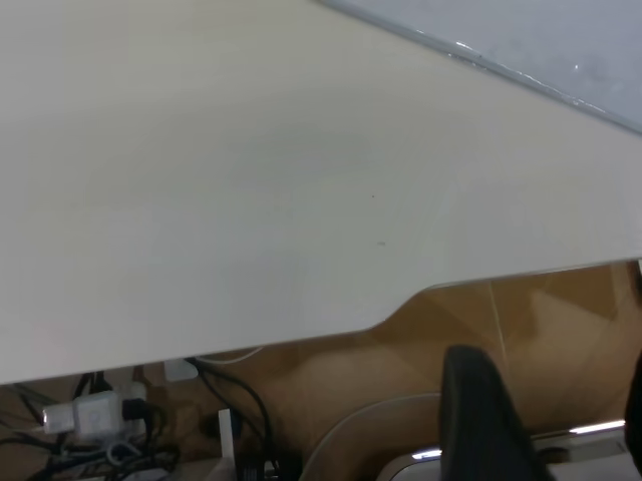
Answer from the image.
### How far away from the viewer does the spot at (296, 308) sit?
It's roughly 45 centimetres from the lens.

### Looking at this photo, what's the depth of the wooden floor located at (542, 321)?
142 centimetres.

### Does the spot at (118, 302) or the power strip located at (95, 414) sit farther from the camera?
The power strip located at (95, 414) is deeper.

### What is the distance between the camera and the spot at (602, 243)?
Depth: 47 centimetres.

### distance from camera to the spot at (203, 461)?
Roughly 132 centimetres.

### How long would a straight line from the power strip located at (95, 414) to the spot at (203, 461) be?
That's roughly 24 centimetres.

